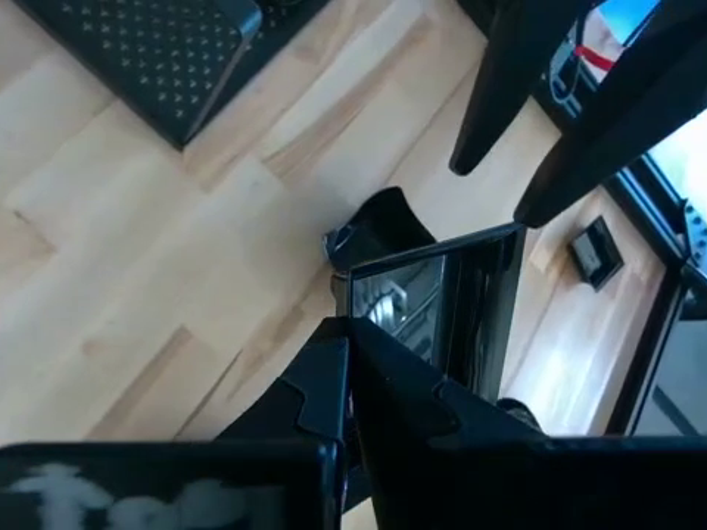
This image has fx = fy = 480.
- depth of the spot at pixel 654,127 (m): 0.10
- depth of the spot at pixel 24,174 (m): 0.27
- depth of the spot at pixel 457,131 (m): 0.46
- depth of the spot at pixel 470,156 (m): 0.11
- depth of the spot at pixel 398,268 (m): 0.13
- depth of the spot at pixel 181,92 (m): 0.33
